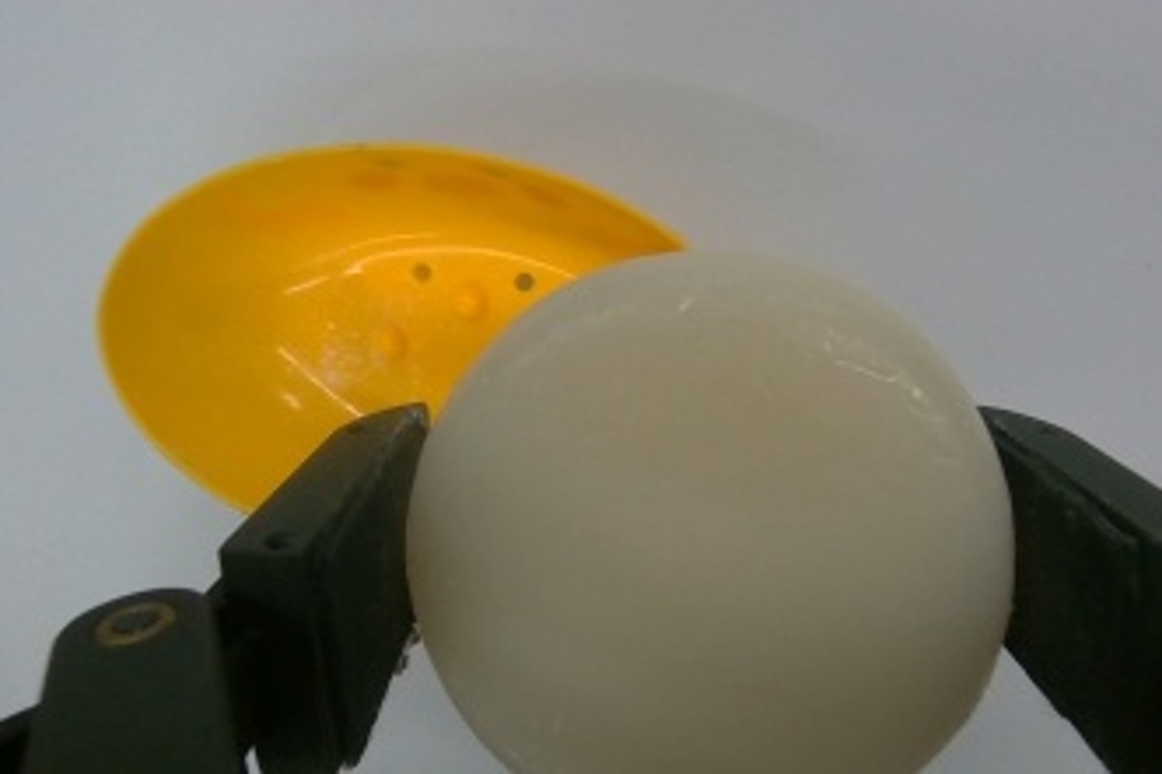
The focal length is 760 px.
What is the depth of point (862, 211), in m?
0.177
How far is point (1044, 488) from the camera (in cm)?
7.9
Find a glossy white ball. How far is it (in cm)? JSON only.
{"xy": [705, 541], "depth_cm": 7.9}
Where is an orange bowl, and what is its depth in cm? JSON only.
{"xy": [292, 344], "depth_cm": 17.2}
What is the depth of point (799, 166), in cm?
17.8
